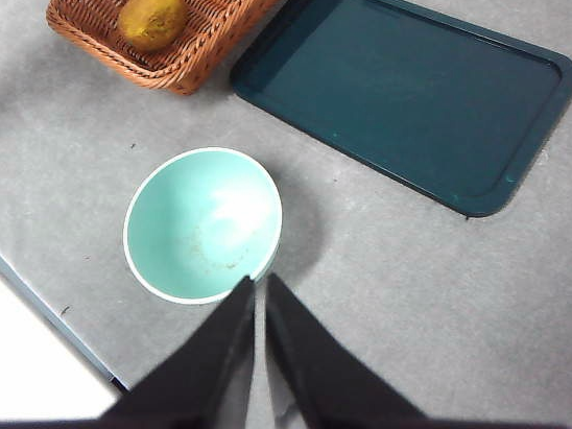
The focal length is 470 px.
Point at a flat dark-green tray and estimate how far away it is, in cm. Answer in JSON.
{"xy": [405, 90], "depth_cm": 41.1}
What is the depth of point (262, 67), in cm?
45.7
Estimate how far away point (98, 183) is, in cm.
44.4
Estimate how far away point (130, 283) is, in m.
0.39
